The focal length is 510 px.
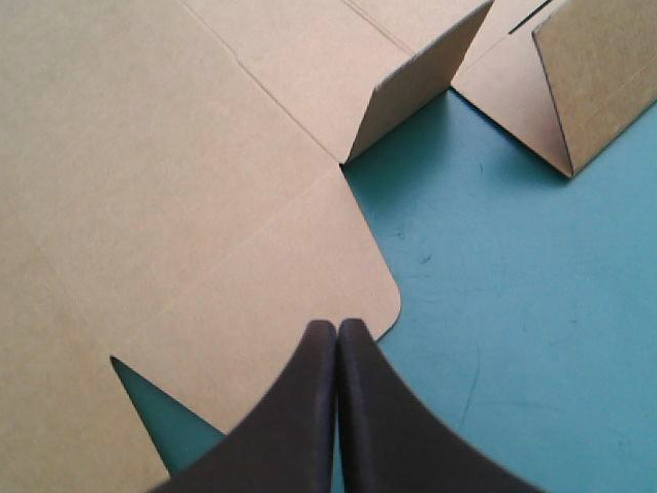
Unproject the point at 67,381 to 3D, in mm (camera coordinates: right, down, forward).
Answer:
(-151, 78, 301)

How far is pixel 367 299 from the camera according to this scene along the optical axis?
304 millimetres

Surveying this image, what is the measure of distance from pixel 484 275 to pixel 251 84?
20.8cm

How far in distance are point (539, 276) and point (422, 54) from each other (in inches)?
5.74

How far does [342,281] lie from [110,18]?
0.28 metres

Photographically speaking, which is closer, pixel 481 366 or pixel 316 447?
pixel 316 447

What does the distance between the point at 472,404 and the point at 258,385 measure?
119 mm

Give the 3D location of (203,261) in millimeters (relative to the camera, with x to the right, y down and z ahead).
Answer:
(-78, 9, 319)

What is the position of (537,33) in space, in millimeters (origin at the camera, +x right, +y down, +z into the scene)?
(109, -111, 262)

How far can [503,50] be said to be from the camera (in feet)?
1.17

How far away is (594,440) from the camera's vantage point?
0.896 feet

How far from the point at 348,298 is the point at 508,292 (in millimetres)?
94

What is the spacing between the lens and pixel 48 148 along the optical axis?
1.168ft

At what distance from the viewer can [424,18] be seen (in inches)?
14.63

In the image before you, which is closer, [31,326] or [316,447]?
[316,447]

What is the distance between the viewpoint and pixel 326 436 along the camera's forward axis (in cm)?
7.6

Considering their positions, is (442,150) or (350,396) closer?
(350,396)

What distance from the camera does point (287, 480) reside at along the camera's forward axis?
0.205 ft

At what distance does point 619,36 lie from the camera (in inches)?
11.56

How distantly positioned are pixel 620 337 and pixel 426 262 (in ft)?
0.37

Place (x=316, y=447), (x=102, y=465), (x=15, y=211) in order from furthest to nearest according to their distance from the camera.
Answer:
(x=15, y=211)
(x=102, y=465)
(x=316, y=447)

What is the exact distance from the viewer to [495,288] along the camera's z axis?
0.30 m

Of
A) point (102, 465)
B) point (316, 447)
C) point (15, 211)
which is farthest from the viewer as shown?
point (15, 211)
